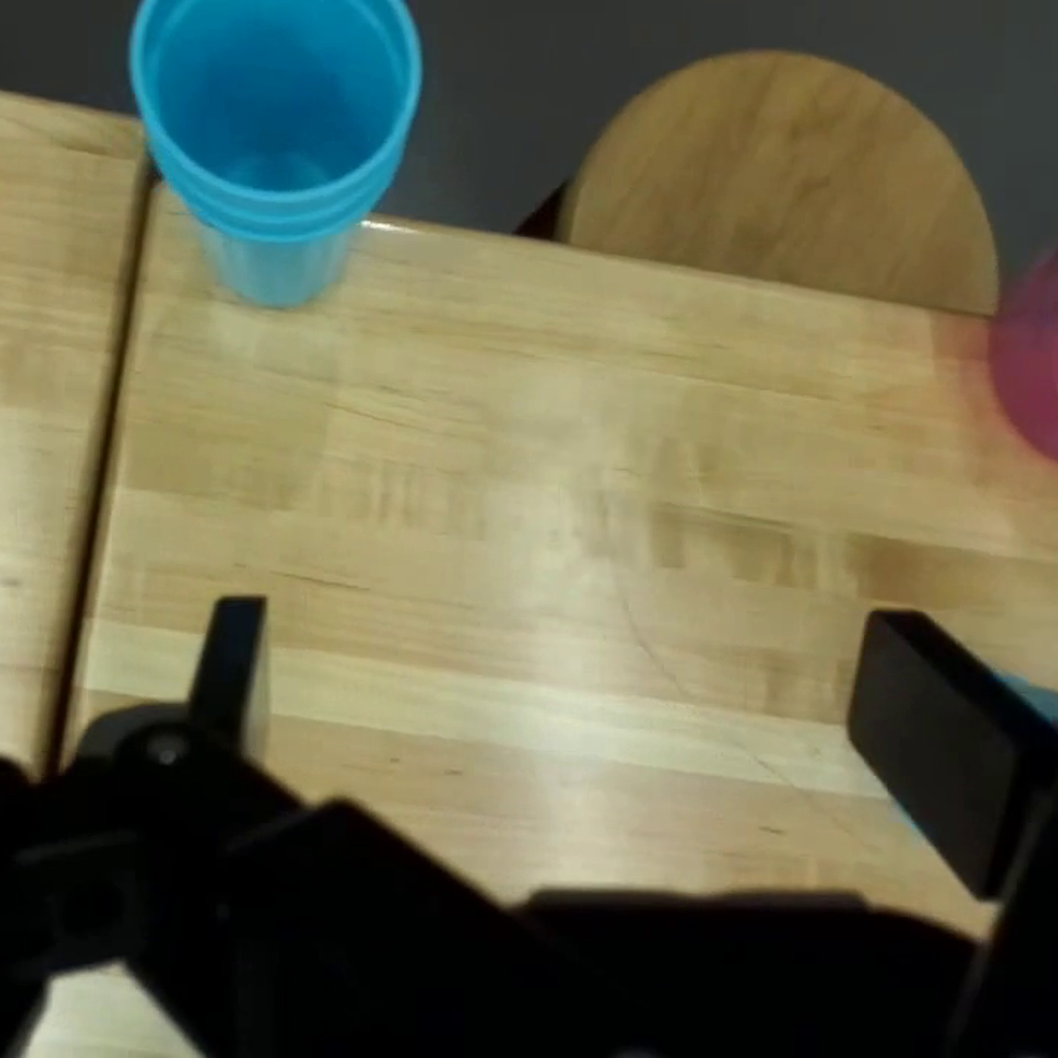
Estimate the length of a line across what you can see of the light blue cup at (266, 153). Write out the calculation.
Real span ≈ 6.5 cm
Endpoints: (152, 153), (401, 153)
Span in the image = 401 - 152 = 249 px
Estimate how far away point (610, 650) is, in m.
0.431
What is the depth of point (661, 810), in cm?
42.7
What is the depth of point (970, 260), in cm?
79.3
